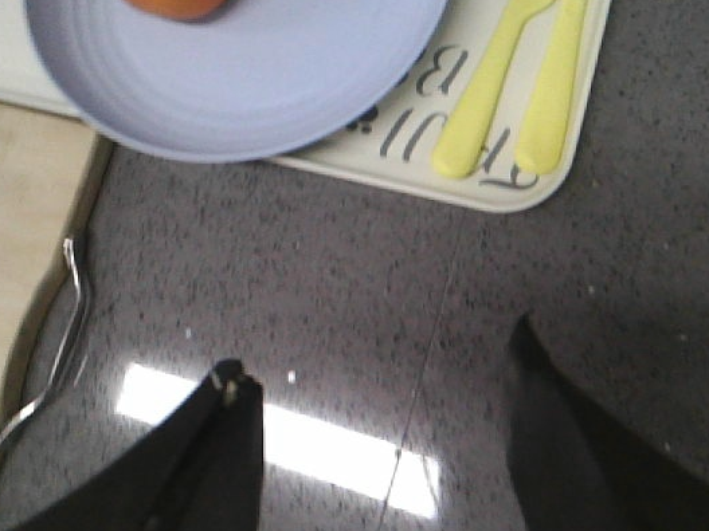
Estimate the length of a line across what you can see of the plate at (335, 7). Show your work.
True size ≈ 20.0 cm
Edges: (32, 39), (427, 39)
Apparent size = 427 - 32 = 395 px
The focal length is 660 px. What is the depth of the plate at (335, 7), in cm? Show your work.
Depth = focal length × true size / apparent size = 660 × 20.0 / 395 = 33.4 cm
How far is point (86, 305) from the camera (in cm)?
34.6
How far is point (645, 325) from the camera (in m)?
0.31
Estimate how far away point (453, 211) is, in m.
0.33
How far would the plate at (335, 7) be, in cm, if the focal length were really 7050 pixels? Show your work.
Depth = focal length × true size / apparent size = 7050 × 20.0 / 395 = 357.0 cm
